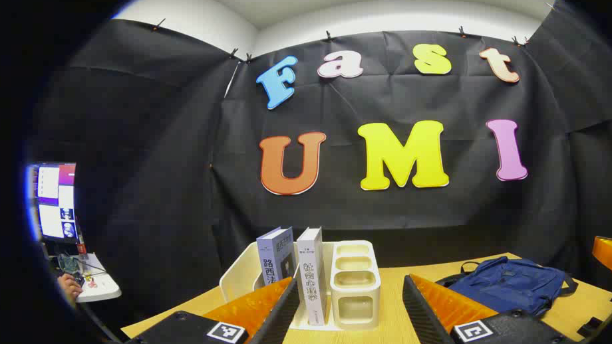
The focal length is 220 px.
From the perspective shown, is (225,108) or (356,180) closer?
(356,180)

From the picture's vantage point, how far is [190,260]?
32.04 inches

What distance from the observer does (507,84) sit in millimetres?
528

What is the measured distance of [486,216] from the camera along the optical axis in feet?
1.84

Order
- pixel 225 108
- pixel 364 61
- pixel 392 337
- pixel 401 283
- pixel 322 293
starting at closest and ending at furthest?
pixel 392 337, pixel 322 293, pixel 401 283, pixel 364 61, pixel 225 108

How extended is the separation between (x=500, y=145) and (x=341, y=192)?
26.81 inches

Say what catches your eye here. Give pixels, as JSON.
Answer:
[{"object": "cream bookshelf", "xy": [352, 284]}, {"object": "monitor", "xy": [56, 202]}]

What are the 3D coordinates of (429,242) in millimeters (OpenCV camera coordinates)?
(454, 300, 646)

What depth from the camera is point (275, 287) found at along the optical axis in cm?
12.3

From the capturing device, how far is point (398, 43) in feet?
2.73

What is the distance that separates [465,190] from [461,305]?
0.74m

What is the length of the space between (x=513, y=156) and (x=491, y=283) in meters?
0.56

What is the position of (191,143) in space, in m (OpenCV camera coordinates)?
(-0.573, -0.171, 0.929)

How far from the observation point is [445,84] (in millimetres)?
691

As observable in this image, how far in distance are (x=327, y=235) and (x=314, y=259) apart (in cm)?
44.9

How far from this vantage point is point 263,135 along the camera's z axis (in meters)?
0.97

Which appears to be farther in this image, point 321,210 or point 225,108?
point 225,108

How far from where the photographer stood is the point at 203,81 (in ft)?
3.27
